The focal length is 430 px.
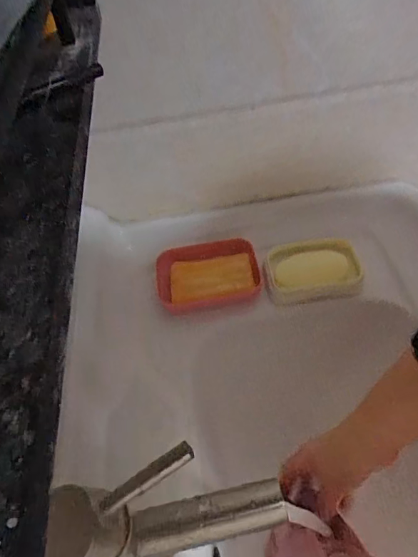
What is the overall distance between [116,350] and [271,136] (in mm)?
320

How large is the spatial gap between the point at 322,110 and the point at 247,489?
0.426m

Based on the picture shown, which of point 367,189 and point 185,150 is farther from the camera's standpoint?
point 367,189

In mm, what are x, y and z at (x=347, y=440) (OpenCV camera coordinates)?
(135, 159, 422)

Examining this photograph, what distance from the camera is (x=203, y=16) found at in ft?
1.278

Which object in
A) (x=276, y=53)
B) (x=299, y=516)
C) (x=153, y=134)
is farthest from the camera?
(x=153, y=134)

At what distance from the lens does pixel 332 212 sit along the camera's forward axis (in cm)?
60.3

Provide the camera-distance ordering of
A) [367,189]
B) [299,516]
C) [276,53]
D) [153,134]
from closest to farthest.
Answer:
[299,516]
[276,53]
[153,134]
[367,189]

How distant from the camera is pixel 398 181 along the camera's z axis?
0.595 metres

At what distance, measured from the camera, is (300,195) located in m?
0.597

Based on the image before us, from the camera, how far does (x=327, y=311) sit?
0.526m

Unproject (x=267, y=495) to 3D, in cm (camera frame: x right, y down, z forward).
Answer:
(3.9, 14.6, 28.9)

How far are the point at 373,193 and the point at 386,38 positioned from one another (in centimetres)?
19.2

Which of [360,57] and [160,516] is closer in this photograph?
[160,516]

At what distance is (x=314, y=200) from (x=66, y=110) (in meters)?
0.409

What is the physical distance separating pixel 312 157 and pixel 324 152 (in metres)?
0.016

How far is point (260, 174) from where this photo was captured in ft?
1.872

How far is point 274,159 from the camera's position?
1.831ft

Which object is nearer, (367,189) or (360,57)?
(360,57)

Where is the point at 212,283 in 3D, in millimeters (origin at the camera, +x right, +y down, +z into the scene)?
(5, 6, 540)

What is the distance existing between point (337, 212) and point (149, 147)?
27.3 cm

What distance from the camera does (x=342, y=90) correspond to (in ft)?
1.650

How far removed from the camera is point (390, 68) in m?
0.493
